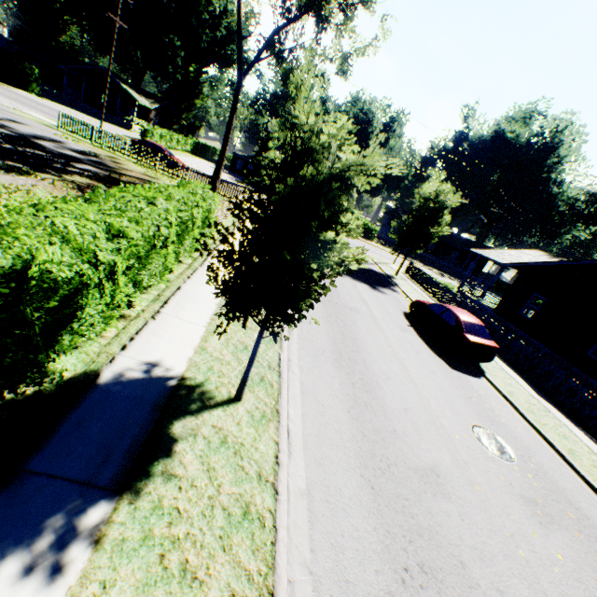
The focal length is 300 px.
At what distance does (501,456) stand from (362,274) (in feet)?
46.9

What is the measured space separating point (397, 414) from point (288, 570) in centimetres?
459

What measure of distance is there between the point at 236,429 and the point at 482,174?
81.9 m

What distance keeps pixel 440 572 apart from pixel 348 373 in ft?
14.3

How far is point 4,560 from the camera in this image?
2.68 m

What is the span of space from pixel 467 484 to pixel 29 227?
28.4ft

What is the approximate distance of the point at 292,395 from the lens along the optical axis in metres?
6.45

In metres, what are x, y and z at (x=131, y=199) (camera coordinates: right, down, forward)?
(-3.80, -2.25, 6.77)

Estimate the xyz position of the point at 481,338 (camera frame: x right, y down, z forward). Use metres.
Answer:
(7.74, 1.67, 12.60)

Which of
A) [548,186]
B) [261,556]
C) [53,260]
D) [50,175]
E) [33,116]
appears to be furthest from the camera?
[548,186]

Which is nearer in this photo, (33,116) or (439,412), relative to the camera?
(439,412)

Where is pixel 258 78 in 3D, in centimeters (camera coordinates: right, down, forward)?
(-907, -5027, 6831)

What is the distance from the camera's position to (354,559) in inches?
157

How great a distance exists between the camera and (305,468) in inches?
194

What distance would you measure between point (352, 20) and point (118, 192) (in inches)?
891

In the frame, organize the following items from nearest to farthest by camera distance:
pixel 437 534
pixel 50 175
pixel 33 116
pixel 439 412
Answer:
1. pixel 437 534
2. pixel 439 412
3. pixel 50 175
4. pixel 33 116

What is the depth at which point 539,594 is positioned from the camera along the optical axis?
15.1 ft

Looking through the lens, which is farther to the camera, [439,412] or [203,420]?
[439,412]

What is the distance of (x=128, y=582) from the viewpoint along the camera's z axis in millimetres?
2863

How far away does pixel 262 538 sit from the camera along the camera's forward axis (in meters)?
3.66

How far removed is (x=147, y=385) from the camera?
500 centimetres

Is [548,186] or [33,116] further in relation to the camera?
[548,186]

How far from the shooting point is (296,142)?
4387 mm
